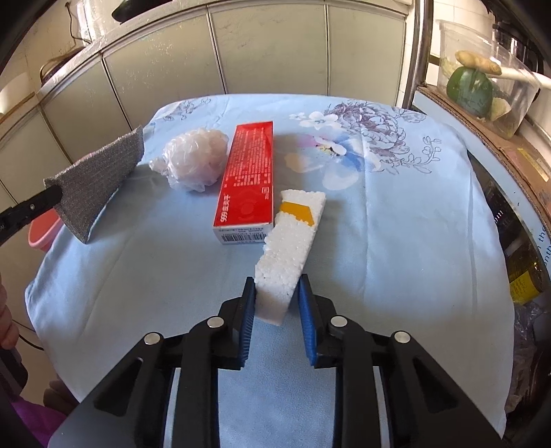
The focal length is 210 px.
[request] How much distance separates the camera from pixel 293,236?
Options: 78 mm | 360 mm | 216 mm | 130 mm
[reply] 130 mm
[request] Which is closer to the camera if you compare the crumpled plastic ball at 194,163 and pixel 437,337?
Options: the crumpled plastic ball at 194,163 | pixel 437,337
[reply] pixel 437,337
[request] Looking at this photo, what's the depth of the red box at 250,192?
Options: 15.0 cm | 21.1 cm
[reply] 15.0 cm
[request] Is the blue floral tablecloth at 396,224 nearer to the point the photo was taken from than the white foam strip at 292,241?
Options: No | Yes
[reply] No
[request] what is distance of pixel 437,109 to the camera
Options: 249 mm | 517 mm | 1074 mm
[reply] 249 mm
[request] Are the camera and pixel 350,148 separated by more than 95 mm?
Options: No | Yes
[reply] Yes
